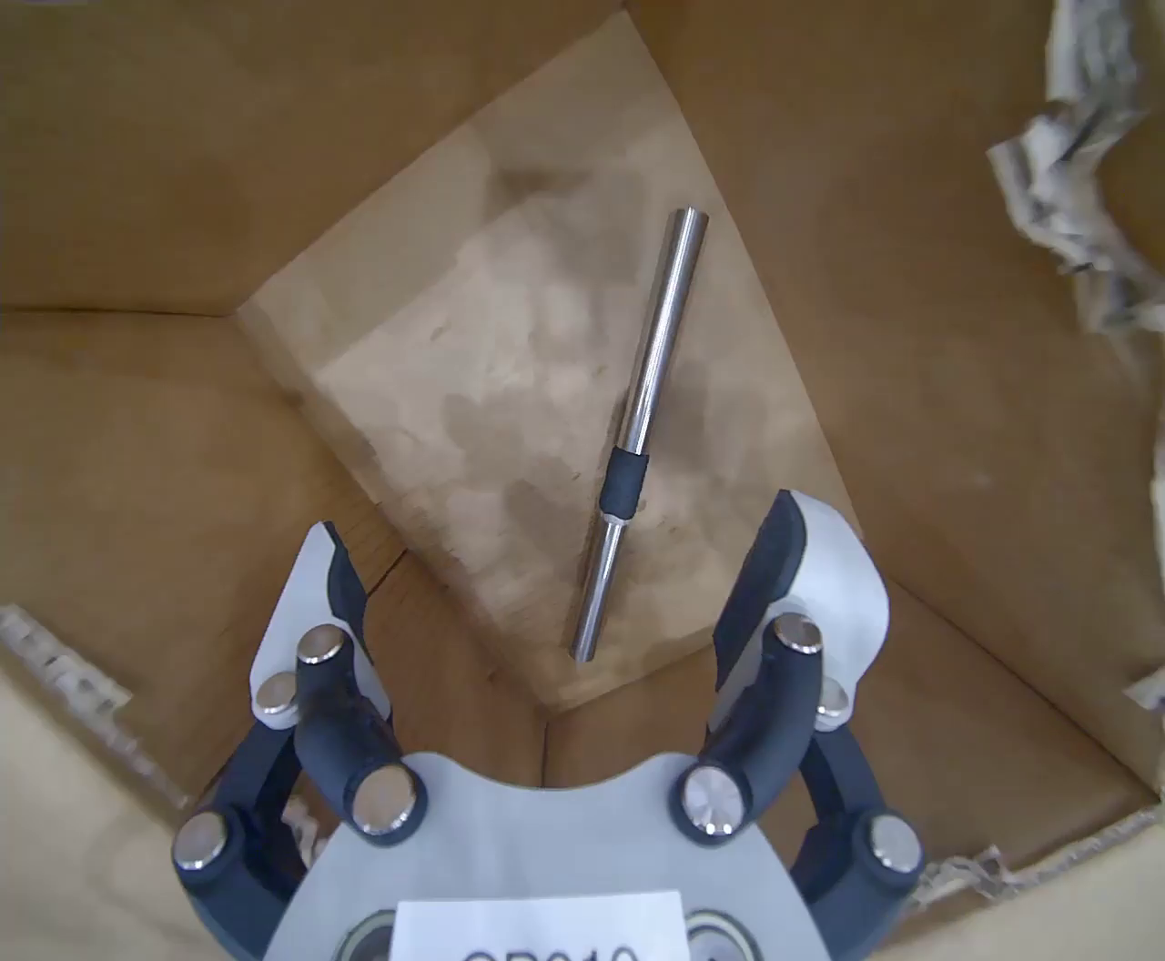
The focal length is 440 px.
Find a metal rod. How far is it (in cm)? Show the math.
Pixel: (637, 438)
Edges: (578, 662), (690, 208)
Size in pixels = √((690 - 578)² + (662 - 208)²) = 468 px
Physical size ≈ 23.7 cm
Distance from the camera = focal length × physical size / size in pixels = 440 × 23.7 / 468 = 22.3 cm
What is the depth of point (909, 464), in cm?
15.9
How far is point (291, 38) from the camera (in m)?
0.10
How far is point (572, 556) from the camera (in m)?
0.25
